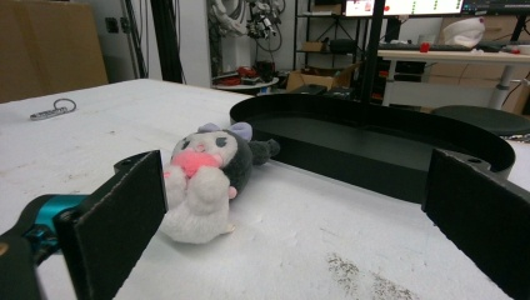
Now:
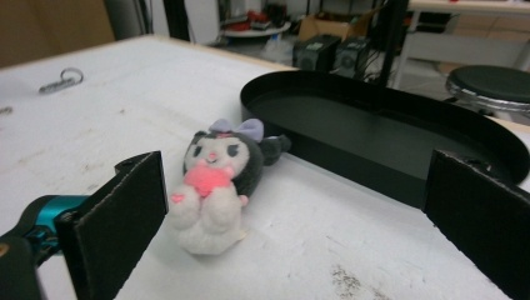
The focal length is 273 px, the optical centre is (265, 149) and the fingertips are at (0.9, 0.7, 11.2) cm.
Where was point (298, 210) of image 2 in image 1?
[289, 207]
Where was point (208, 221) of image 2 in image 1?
[193, 199]
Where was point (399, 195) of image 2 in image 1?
[394, 191]
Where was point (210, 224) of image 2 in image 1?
[196, 202]
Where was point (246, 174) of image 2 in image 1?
[235, 164]
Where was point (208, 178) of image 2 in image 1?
[195, 158]
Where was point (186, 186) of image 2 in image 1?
[173, 166]
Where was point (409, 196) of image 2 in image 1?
[405, 191]
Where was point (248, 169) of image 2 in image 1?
[236, 159]
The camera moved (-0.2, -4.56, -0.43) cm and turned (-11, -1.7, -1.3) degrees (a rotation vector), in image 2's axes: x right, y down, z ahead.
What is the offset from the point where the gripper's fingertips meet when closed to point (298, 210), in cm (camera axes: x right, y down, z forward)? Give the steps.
In image 1: (289, 207)
Lens distortion: small
Corrected for the turn = (289, 207) rotated by (11, 1.7, 1.3) degrees = (296, 154)
Disparity in y = 154 - 210 = -56 px
Pixels from centre = 154 - 149 = 5 px
Depth = (focal length * move down - pixels from centre * move ahead) / disparity = (273 * (-4.56) - 5 * (-0.43)) / (-56) = (-1244.88 - (-2.15)) / (-56) = -1242.73 / (-56) = 22.2 cm
Right of the camera = (x - centre x) * depth / focal length = (298 - 265) * 22.2 / 273 = 2.7 cm
Down from the camera = (y - centre y) * depth / focal length = (210 - 149) * 22.2 / 273 = 5.0 cm
From the fingertips = (right, down, depth) - fingertips = (2.7, 5.0, 22.2) - (0.9, 0.7, 11.2) = (1.8, 4.3, 11.0) cm
Between the fingers? no
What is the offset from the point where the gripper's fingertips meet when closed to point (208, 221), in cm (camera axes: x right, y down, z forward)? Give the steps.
In image 1: (193, 199)
Lens distortion: small
Corrected for the turn = (193, 199) rotated by (11, 1.7, 1.3) degrees = (202, 144)
Disparity in y = 144 - 221 = -77 px
Pixels from centre = 144 - 149 = -5 px
Depth = (focal length * move down - pixels from centre * move ahead) / disparity = (273 * (-4.56) - (-5) * (-0.43)) / (-77) = (-1244.88 - 2.15) / (-77) = -1247.03 / (-77) = 16.2 cm
Right of the camera = (x - centre x) * depth / focal length = (208 - 265) * 16.2 / 273 = -3.4 cm
Down from the camera = (y - centre y) * depth / focal length = (221 - 149) * 16.2 / 273 = 4.3 cm
From the fingertips = (right, down, depth) - fingertips = (-3.4, 4.3, 16.2) - (0.9, 0.7, 11.2) = (-4.3, 3.6, 5.0) cm
Between the fingers? no
